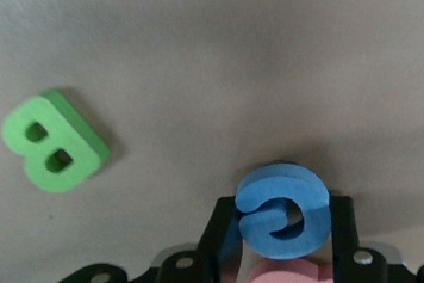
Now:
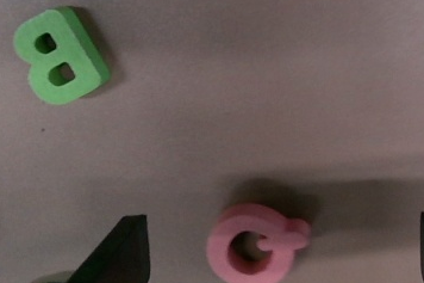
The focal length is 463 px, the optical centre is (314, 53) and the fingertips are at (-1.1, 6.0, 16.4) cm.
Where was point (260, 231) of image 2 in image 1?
out of view
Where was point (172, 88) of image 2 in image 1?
[177, 152]
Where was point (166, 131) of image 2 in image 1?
[179, 197]
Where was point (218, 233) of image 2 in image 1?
out of view
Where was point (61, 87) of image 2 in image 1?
[60, 174]
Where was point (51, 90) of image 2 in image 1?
[51, 178]
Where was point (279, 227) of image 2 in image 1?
[311, 277]
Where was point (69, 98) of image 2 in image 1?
[71, 183]
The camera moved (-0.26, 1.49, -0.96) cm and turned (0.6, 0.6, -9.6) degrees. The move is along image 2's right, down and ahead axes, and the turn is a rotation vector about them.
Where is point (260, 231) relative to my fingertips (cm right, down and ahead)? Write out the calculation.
Match in image 1: out of view, so can't triangulate
Depth ≈ 17.0 cm
Right of the camera = (x - centre x) * depth / focal length = (260 - 314) * 17.0 / 463 = -2.0 cm
Down from the camera = (y - centre y) * depth / focal length = (231 - 53) * 17.0 / 463 = 6.5 cm
Offset = (right, down, depth) - fingertips = (-2.0, 6.5, 17.0) - (-1.1, 6.0, 16.4) = (-0.9, 0.5, 0.6) cm
Between the fingers? maybe
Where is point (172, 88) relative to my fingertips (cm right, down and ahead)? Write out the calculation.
Match in image 1: (177, 152)
Lens distortion: small
Corrected for the turn = (177, 152) rotated by (-0.6, -0.6, 9.6) degrees = (156, 133)
Shift in y = 133 - 88 = 45 px
Pixels from centre = 133 - 53 = 80 px
Depth = (focal length * move down - pixels from centre * move ahead) / shift = (463 * 1.49 - 80 * (-0.96)) / 45 = (689.87 - (-76.8)) / 45 = 766.67 / 45 = 17.0 cm
Right of the camera = (x - centre x) * depth / focal length = (172 - 314) * 17.0 / 463 = -5.2 cm
Down from the camera = (y - centre y) * depth / focal length = (88 - 53) * 17.0 / 463 = 1.3 cm
Offset = (right, down, depth) - fingertips = (-5.2, 1.3, 17.0) - (-1.1, 6.0, 16.4) = (-4.1, -4.7, 0.6) cm
Between the fingers? no
